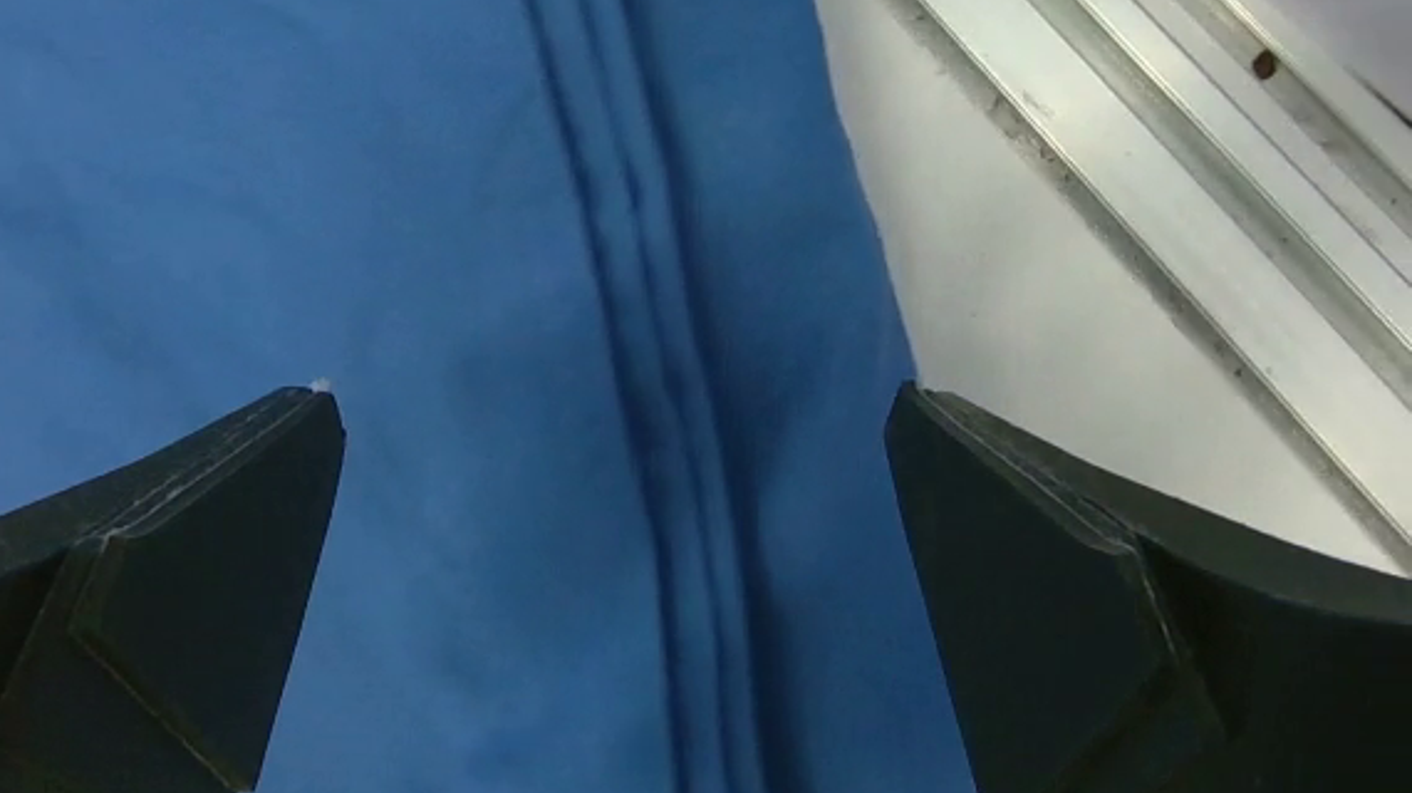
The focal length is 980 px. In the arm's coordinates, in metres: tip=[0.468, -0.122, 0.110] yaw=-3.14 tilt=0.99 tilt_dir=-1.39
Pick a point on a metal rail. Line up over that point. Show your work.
Metal rail: pixel (1066, 55)
Spot straight below the gripper: (641, 393)
Error right in the picture ≈ 0.089 m
Error up in the picture ≈ 0.082 m
Picture right, in the arm's axes = (cos(yaw), sin(yaw)) = (cos(-3.14), sin(-3.14)) = (-1.000, -0.002)
Picture up, in the arm's axes = (-sin(yaw), cos(yaw)) = (0.002, -1.000)
Move = error right * picture right + error up * picture up = 0.089 * (-1.000, -0.002) + 0.082 * (0.002, -1.000) = (-0.089, -0.082) m
New position = tip + move = (0.468, -0.122) + (-0.089, -0.082) = (0.379, -0.204) m
Length of the move = sqrt((-0.089)^2 + (-0.082)^2) = 0.121 m
Lined up already (within 0.02 m)? 0.121 >= 0.02, so no
